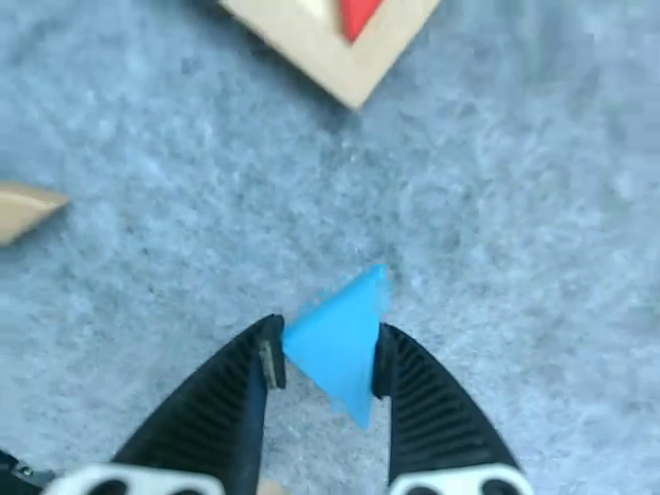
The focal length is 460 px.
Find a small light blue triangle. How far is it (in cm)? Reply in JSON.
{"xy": [331, 342], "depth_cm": 11.6}
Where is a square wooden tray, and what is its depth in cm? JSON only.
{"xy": [301, 28], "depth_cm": 9.8}
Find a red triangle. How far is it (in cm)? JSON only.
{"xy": [356, 21], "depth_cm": 9.7}
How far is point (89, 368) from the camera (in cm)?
15.2
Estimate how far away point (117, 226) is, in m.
0.128
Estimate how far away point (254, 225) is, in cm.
12.7
